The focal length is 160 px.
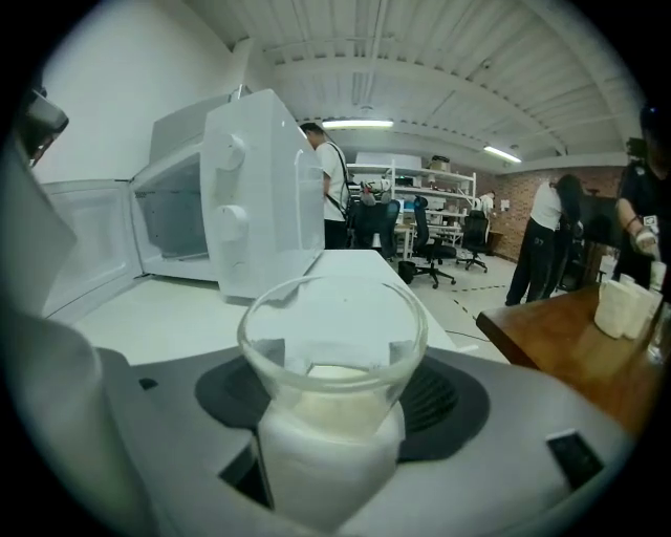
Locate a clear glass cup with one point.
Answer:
(332,347)

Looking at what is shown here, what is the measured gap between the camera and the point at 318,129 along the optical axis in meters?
0.97

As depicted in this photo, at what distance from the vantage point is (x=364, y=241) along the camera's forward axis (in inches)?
69.29
